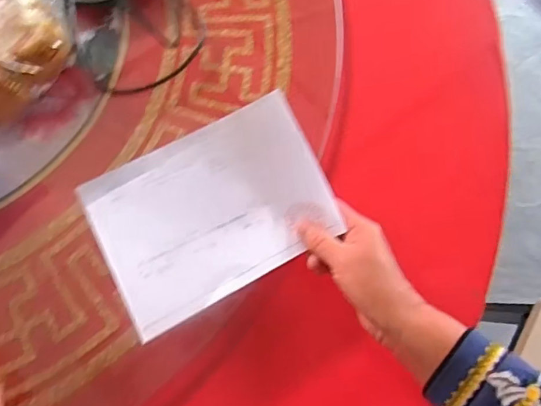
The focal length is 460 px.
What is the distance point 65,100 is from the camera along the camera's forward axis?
1.752ft

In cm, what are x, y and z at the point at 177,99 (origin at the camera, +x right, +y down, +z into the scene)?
(-11.1, -12.3, 53.5)

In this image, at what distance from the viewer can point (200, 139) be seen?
440 millimetres

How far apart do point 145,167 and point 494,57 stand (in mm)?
453

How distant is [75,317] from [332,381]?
265 millimetres

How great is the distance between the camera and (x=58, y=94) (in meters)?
0.53

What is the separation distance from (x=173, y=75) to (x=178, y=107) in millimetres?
44

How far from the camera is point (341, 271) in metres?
0.41

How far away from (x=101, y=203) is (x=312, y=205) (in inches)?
7.54

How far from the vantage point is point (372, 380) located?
48.6 centimetres

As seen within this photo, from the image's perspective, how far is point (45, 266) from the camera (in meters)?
0.49

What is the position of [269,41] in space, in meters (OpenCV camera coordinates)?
(-0.001, -0.202, 0.559)

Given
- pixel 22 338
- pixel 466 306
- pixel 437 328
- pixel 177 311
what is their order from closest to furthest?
pixel 437 328 < pixel 177 311 < pixel 22 338 < pixel 466 306

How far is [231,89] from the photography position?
1.789 ft

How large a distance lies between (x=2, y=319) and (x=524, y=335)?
82.6 cm

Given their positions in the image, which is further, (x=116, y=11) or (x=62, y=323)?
(x=116, y=11)

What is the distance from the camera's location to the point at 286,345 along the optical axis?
0.51 meters

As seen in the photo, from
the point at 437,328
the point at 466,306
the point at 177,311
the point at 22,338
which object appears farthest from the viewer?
the point at 466,306

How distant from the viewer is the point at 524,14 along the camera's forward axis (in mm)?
1580

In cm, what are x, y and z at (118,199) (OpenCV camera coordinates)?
(-13.7, -0.4, 41.9)

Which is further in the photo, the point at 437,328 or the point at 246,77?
the point at 246,77

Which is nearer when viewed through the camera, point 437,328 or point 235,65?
point 437,328

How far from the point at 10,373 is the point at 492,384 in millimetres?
422
